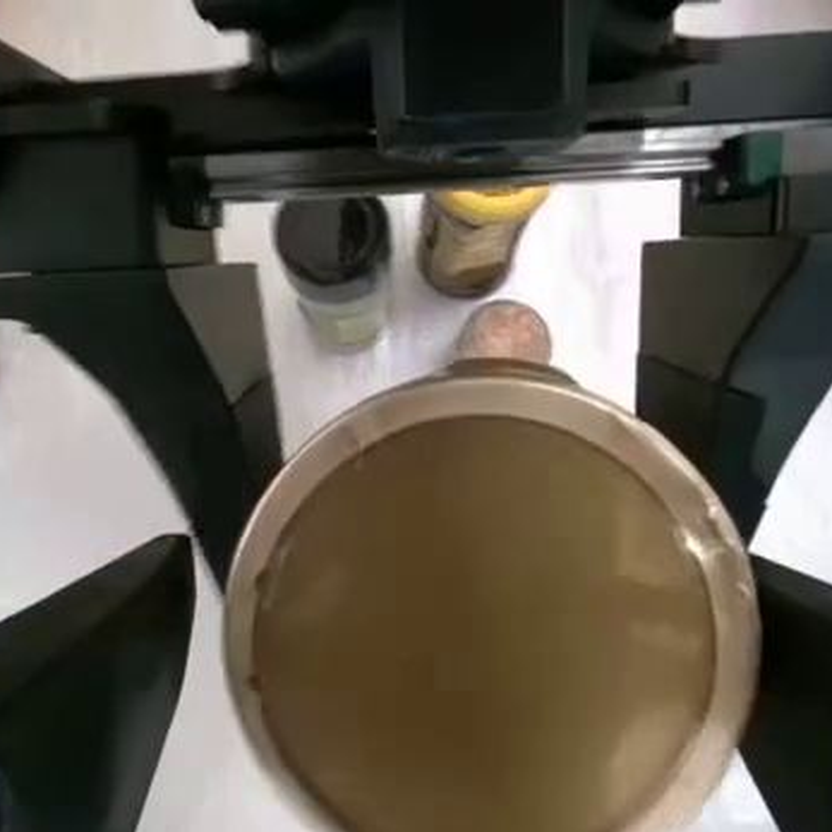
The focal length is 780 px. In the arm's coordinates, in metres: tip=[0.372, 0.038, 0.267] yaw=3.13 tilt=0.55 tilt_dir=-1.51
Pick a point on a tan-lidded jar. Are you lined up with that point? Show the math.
Tan-lidded jar: at (492, 603)
Where the gripper would land: (443, 565)
Error right in the picture ≈ 0.004 m
Error up in the picture ≈ -0.004 m
Picture right, in the arm's axes = (cos(yaw), sin(yaw)) = (cos(3.13), sin(3.13)) = (-1.000, 0.012)
Picture up, in the arm's axes = (-sin(yaw), cos(yaw)) = (-0.012, -1.000)
Move = error right × picture right + error up × picture up = 0.004 × (-1.000, 0.012) + (-0.004) × (-0.012, -1.000) = (-0.004, 0.004) m
New position = tip + move = (0.372, 0.038) + (-0.004, 0.004) = (0.368, 0.042) m
Distance to move = √((-0.004)² + 0.004²) = 0.006 m
Lined up (within 0.02 m)? 0.006 < 0.02, so yes
